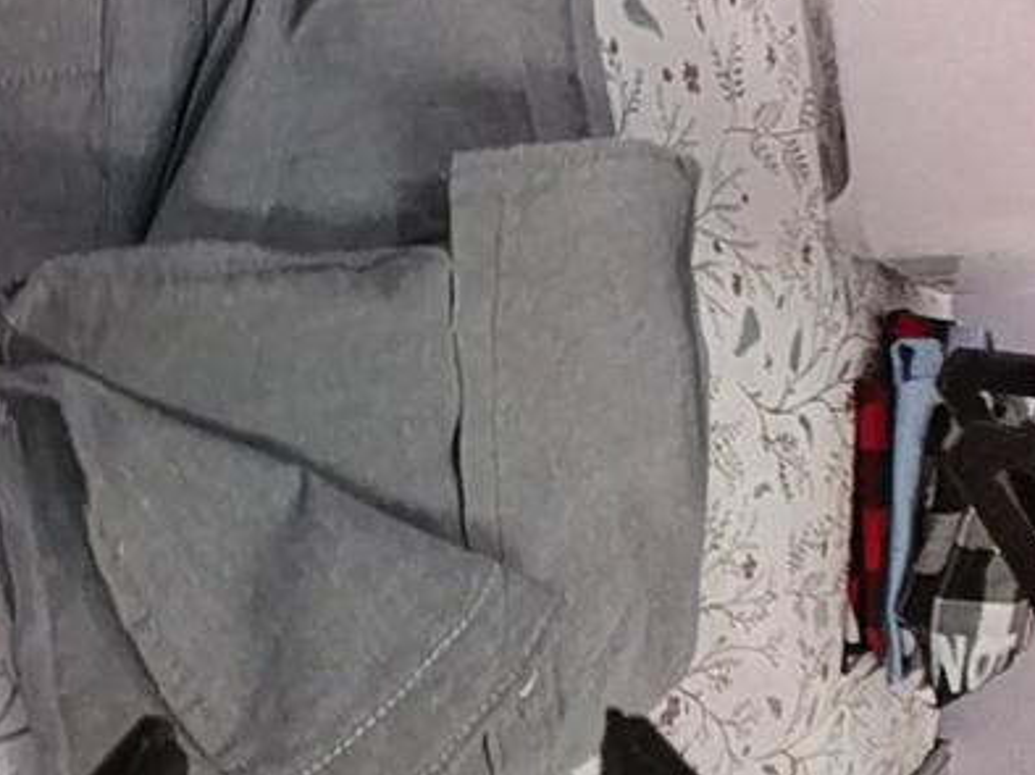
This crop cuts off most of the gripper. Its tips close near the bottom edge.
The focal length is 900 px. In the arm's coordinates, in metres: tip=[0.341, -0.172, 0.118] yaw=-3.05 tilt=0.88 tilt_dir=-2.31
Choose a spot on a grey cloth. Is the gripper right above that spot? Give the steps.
Grey cloth: at (334, 348)
Where the gripper would land: (391, 756)
Error right in the picture ~ 0.060 m, ignoring height (the point only appears left of the landing spot because of the viewpoint)
Error up in the picture ~ 0.053 m
Picture right, in the arm's axes = (cos(yaw), sin(yaw)) = (cos(-3.05), sin(-3.05)) = (-0.996, -0.091)
Picture up, in the arm's axes = (-sin(yaw), cos(yaw)) = (0.091, -0.996)
Move = error right * picture right + error up * picture up = 0.060 * (-0.996, -0.091) + 0.053 * (0.091, -0.996) = (-0.055, -0.058) m
New position = tip + move = (0.341, -0.172) + (-0.055, -0.058) = (0.286, -0.230) m
Distance to move = sqrt((-0.055)**2 + (-0.058)**2) = 0.080 m
Lined up (within 0.02 m)? 0.080 >= 0.02, so no
